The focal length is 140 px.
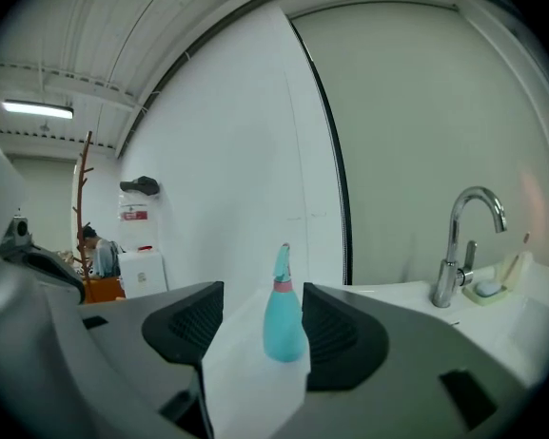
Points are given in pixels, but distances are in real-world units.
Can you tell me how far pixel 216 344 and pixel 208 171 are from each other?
2.015ft

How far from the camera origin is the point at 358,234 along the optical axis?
46.0 cm

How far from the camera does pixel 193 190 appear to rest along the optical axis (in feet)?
2.076

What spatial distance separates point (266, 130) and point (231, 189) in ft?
0.822

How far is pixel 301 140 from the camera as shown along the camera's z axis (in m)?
0.400

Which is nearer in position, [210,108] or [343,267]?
[343,267]

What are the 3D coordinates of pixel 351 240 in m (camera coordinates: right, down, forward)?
(0.268, 0.075, 0.468)

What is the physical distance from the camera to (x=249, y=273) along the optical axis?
1.621 feet

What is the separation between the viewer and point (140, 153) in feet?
3.788

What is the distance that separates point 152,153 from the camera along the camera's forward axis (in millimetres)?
937

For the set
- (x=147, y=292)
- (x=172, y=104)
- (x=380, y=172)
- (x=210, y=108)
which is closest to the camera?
(x=380, y=172)

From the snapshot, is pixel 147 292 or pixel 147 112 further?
pixel 147 112

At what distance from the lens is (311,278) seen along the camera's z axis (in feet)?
1.310

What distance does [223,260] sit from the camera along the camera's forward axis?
21.71 inches

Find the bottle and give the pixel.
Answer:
(284, 320)

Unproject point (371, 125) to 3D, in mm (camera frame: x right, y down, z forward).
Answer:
(362, -340, 417)

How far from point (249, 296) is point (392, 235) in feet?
1.796

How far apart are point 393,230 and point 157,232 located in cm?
129.7
